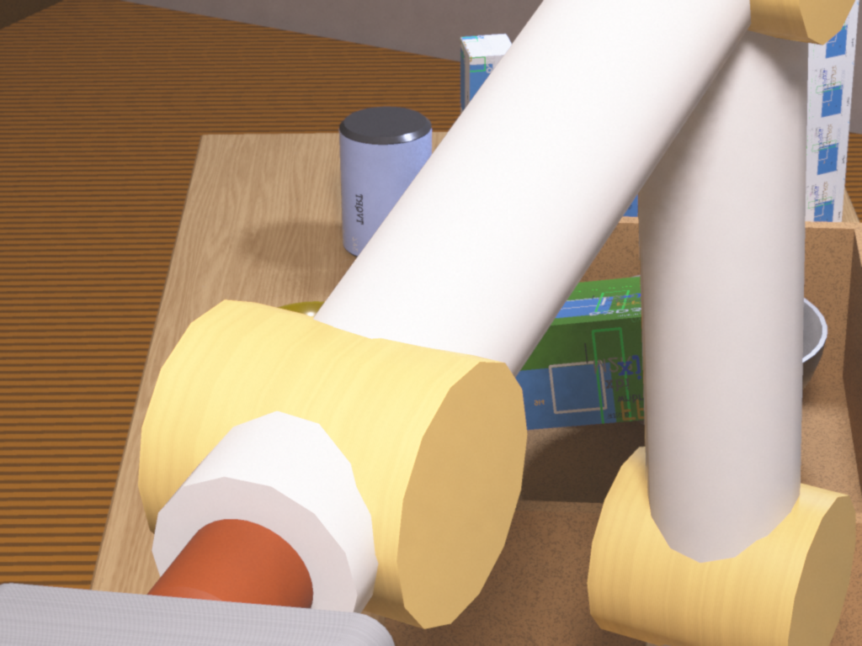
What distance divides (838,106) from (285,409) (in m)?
1.131

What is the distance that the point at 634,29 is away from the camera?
80.7 centimetres

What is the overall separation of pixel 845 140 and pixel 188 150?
2.757 metres

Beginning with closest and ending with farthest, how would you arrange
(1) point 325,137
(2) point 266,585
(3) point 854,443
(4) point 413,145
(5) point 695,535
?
1. (2) point 266,585
2. (5) point 695,535
3. (3) point 854,443
4. (4) point 413,145
5. (1) point 325,137

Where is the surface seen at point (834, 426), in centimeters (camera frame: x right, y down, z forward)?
(28.0, 7.2, 153.0)

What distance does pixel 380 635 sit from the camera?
0.634 m

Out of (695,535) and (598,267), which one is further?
(598,267)

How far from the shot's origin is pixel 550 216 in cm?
77.7

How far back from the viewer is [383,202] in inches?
69.01

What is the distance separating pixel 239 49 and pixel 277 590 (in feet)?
14.245

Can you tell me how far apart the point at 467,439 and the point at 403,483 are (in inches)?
1.61

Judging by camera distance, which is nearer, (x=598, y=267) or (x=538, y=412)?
(x=538, y=412)

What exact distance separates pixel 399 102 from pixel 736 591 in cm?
368.1

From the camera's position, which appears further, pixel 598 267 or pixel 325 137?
pixel 325 137

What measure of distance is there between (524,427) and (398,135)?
3.209ft

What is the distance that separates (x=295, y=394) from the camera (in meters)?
0.726

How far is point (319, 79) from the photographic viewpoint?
15.642 feet

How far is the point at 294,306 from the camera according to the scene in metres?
1.665

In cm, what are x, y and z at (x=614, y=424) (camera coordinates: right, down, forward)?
(12.8, 7.1, 153.7)

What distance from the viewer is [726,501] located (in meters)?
0.998

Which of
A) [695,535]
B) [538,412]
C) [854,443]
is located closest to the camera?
[695,535]

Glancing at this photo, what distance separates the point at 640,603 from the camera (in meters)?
1.040

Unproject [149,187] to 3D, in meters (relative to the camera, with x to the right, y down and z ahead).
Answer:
(-0.543, -0.262, 4.254)
